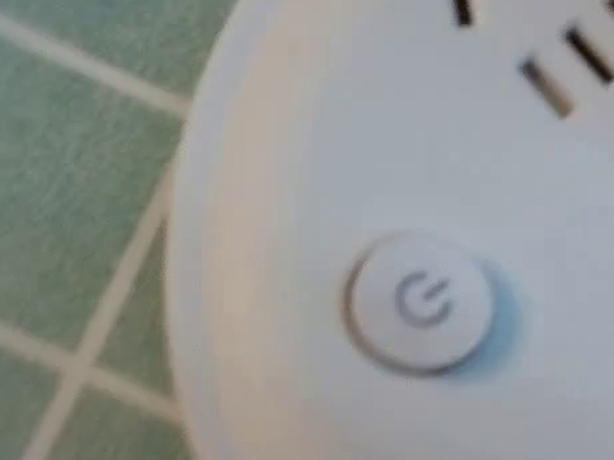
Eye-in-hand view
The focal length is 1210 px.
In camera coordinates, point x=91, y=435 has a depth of 0.154 meters.
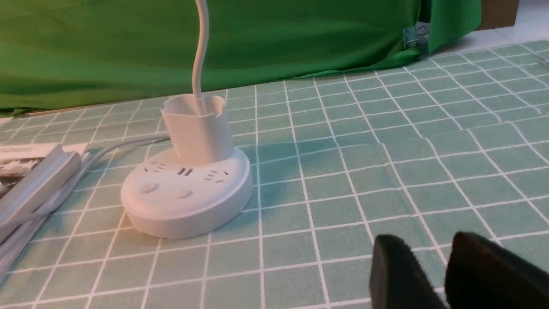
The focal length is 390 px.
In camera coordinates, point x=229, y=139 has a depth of 0.409 meters.
